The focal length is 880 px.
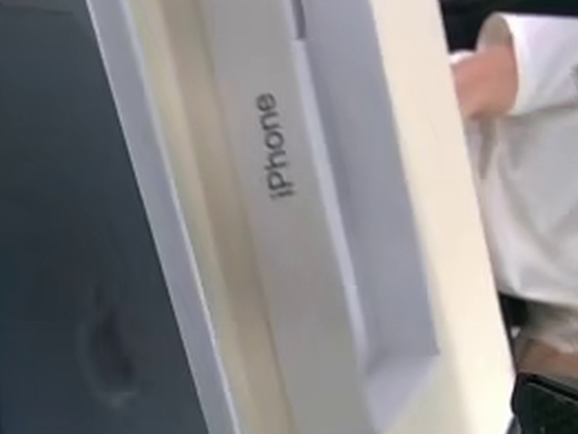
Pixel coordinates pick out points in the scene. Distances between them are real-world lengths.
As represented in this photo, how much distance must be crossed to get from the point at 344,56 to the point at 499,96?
80.9 cm

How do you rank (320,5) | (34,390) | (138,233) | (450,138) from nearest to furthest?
(34,390)
(138,233)
(320,5)
(450,138)

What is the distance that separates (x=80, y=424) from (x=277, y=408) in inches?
5.81

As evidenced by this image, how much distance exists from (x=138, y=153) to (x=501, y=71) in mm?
969

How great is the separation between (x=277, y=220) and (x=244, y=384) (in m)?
0.050

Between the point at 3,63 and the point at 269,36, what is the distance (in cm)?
13.9

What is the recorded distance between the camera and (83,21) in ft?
0.519

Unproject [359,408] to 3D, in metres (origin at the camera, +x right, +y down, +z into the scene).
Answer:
(0.022, 0.059, 0.270)

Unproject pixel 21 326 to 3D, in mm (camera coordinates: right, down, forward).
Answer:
(-36, 14, 113)

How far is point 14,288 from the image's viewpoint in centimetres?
11.3

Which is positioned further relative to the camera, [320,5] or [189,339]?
[320,5]

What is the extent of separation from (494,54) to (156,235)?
0.983 meters

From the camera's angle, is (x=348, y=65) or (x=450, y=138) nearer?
(x=348, y=65)

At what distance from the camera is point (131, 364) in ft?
0.472

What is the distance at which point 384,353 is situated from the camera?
0.337 m

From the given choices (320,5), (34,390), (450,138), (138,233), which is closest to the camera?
(34,390)

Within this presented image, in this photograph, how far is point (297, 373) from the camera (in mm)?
269

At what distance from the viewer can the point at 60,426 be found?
4.57 inches

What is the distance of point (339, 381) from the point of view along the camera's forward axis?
270 millimetres

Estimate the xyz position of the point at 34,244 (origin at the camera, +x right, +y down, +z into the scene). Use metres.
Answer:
(-0.036, 0.004, 0.121)

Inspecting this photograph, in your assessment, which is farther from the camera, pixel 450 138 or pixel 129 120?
pixel 450 138

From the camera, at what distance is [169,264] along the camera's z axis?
0.580ft

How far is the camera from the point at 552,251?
1131mm
